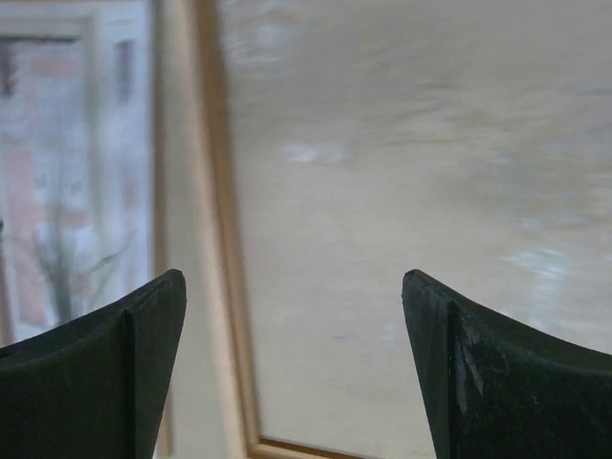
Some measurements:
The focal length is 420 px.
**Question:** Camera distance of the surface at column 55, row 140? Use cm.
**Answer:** 34.2cm.

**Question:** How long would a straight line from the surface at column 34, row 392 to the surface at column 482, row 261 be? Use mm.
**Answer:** 239mm.

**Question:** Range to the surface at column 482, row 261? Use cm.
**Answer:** 25.0cm.

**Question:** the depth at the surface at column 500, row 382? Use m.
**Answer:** 0.079m.

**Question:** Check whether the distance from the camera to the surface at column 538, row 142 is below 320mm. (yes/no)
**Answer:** Yes.

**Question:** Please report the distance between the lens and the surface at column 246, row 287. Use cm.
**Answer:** 31.2cm.

